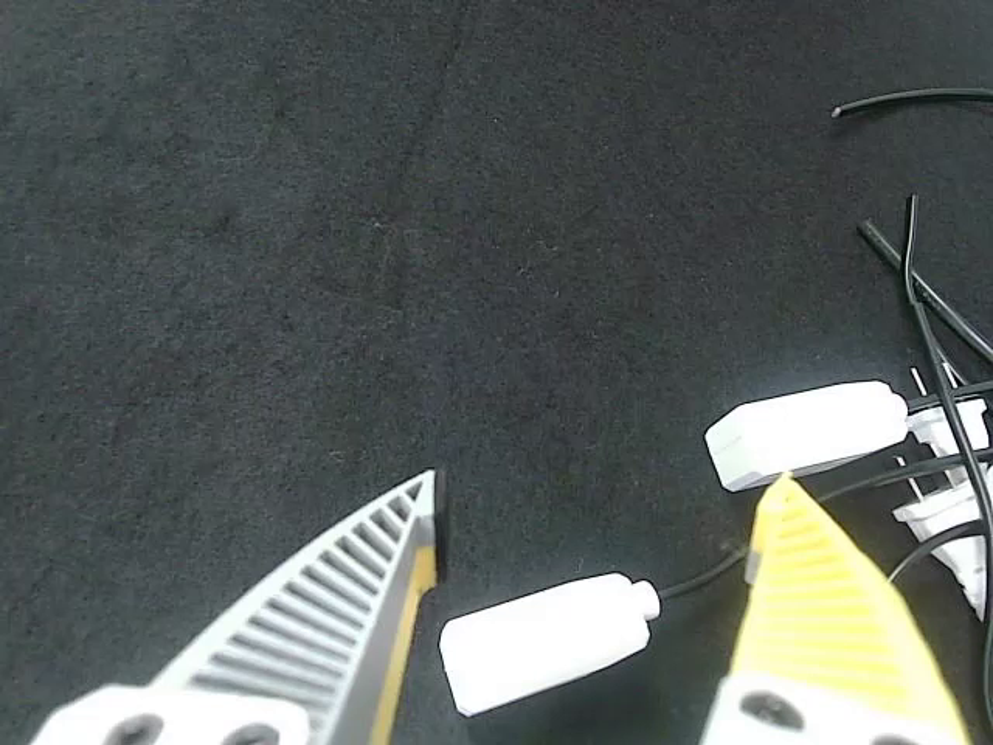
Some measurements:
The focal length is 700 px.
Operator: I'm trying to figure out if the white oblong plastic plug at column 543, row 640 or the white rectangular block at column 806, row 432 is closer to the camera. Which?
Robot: the white oblong plastic plug
